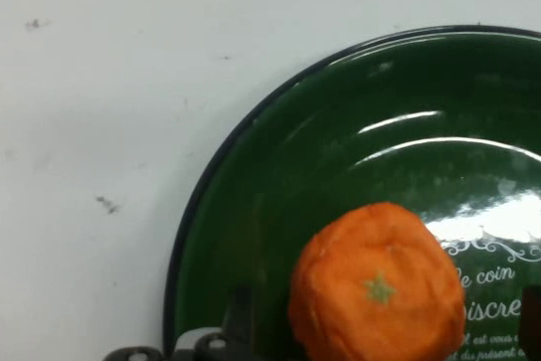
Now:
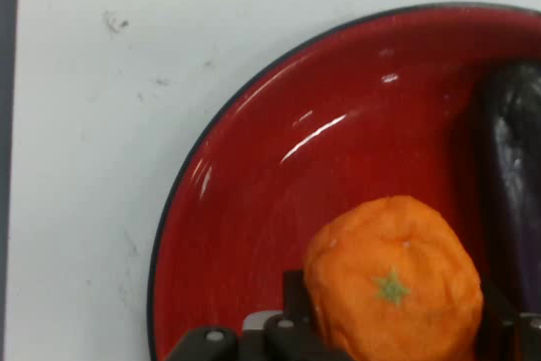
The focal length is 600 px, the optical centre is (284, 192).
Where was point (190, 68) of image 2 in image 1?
out of view
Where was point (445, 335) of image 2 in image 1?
moved
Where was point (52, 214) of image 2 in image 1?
out of view
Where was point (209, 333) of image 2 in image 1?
on the gripper
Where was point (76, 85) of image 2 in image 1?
out of view
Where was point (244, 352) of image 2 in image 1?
on the gripper
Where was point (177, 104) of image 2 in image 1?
out of view
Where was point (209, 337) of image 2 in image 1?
on the gripper
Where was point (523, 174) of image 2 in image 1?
out of view
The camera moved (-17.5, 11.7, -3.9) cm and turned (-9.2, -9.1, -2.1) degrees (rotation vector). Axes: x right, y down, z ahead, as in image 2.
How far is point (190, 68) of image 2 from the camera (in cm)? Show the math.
In image 1: out of view, so can't triangulate
Depth by eye ≈ 31.2 cm
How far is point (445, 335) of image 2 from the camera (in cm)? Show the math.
In image 1: it moved, so can't triangulate
Depth by eye ≈ 14.4 cm
